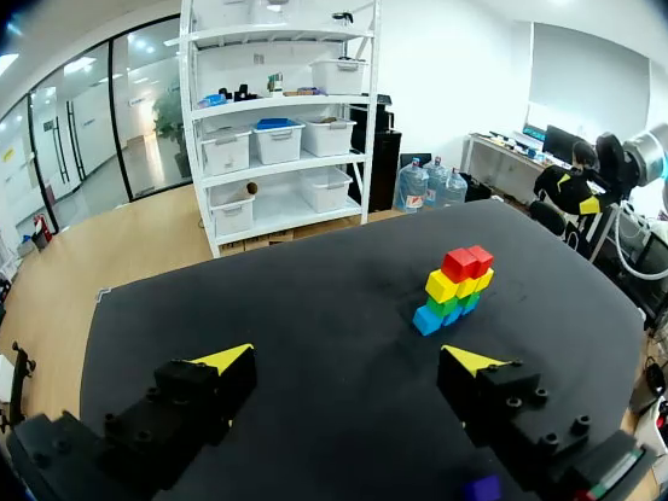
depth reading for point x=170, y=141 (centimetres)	238
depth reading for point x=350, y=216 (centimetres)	201
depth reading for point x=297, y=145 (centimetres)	142
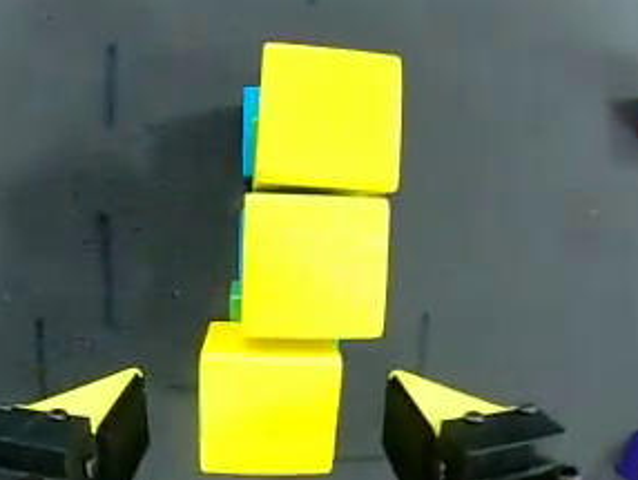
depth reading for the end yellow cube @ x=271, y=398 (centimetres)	10
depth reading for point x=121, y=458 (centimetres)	9
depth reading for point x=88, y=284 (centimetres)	17
